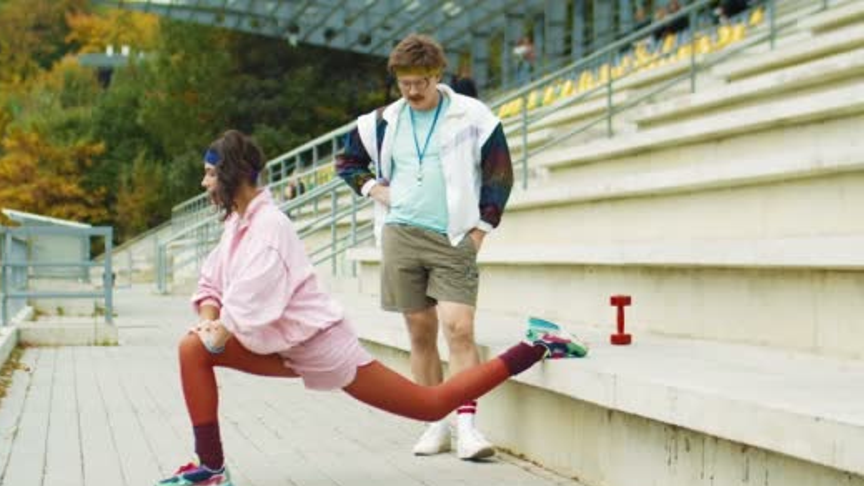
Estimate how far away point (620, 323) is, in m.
6.793
